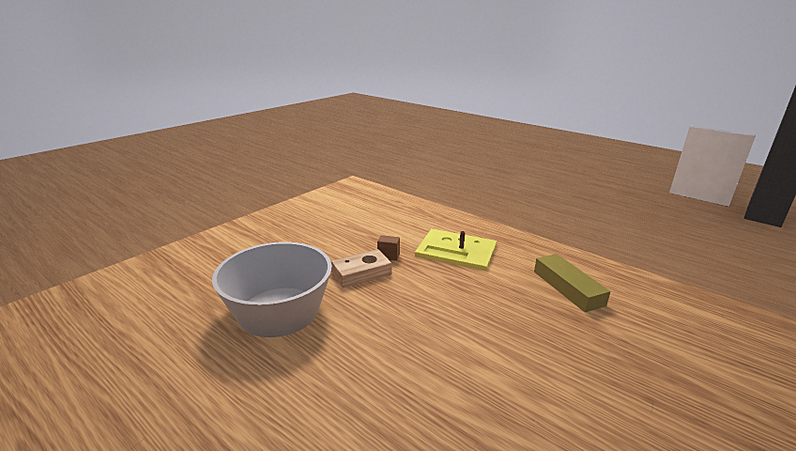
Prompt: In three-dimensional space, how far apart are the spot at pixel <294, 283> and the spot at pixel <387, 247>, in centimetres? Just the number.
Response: 14

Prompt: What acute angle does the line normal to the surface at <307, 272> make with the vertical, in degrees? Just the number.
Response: 71

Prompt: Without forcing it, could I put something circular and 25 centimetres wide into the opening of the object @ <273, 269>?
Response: nope

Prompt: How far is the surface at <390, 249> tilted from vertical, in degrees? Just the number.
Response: 0

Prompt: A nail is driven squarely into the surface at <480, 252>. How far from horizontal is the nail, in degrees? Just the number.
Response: 90

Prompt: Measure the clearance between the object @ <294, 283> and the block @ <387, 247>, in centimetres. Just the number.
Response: 11

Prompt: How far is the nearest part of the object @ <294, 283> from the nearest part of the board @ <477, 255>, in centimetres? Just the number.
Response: 16

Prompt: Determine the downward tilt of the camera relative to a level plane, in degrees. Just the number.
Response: 27

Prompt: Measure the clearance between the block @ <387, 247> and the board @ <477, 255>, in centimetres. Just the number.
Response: 2

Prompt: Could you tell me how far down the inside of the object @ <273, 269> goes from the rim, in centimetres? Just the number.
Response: 6

